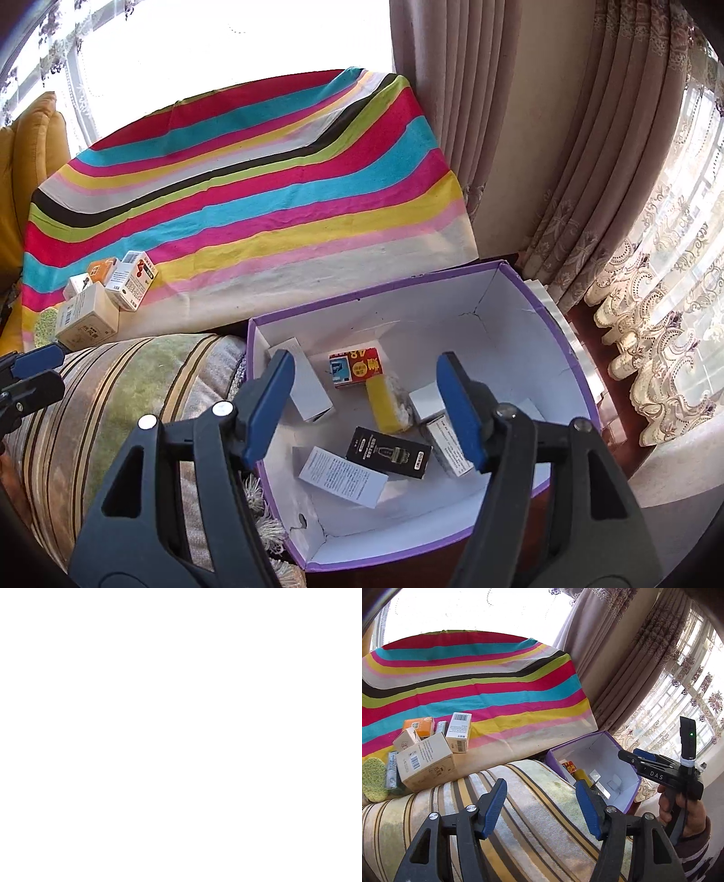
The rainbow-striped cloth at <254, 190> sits 0.41 metres from the camera.
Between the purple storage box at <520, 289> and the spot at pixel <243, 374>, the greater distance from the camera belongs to the purple storage box at <520, 289>.
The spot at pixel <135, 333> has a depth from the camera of 0.24 metres.
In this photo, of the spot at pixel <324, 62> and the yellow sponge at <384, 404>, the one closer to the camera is the yellow sponge at <384, 404>.
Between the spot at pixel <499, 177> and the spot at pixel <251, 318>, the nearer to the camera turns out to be the spot at pixel <251, 318>.
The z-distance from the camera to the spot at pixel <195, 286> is 0.28 metres.
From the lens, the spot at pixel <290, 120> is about 0.57 metres away.
